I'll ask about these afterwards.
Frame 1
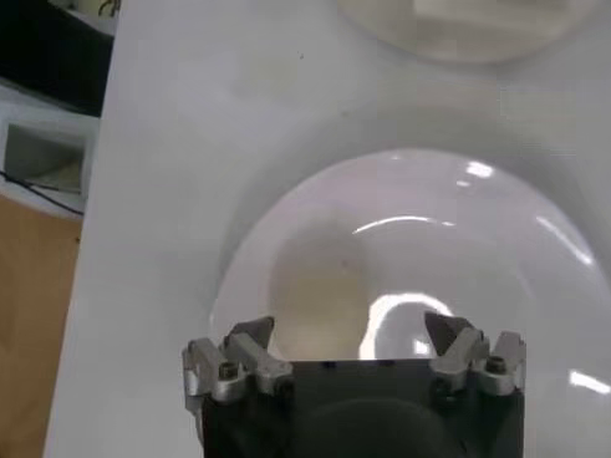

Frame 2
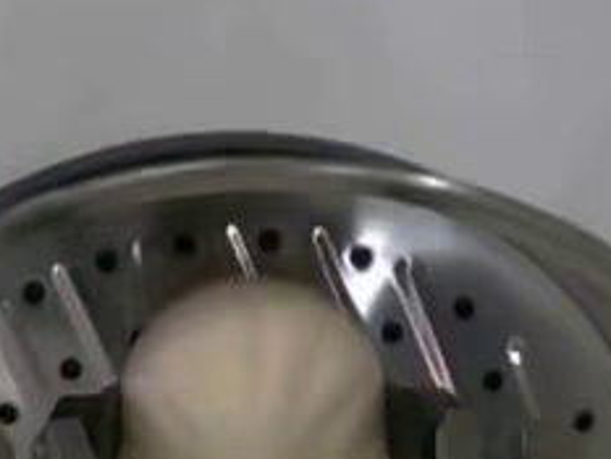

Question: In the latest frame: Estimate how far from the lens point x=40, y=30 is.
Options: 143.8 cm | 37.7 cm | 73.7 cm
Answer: 37.7 cm

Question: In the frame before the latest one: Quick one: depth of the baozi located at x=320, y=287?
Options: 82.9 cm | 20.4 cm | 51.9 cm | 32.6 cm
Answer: 32.6 cm

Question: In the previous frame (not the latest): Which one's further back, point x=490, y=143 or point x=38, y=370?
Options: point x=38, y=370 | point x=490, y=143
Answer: point x=38, y=370

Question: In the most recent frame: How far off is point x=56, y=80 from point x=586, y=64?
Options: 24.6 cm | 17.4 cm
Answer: 24.6 cm

